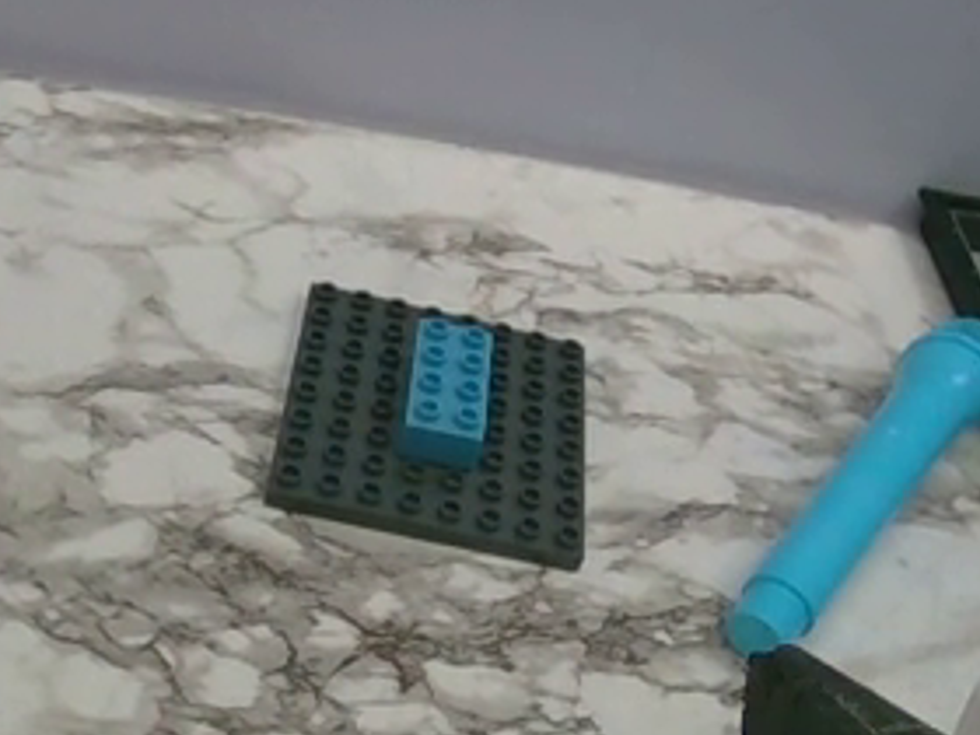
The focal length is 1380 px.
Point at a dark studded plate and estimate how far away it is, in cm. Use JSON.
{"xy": [512, 505], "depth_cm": 55.2}
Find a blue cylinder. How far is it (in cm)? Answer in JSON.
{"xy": [946, 386], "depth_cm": 61.5}
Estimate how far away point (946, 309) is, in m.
0.726
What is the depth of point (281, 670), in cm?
48.7
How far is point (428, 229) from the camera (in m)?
0.671
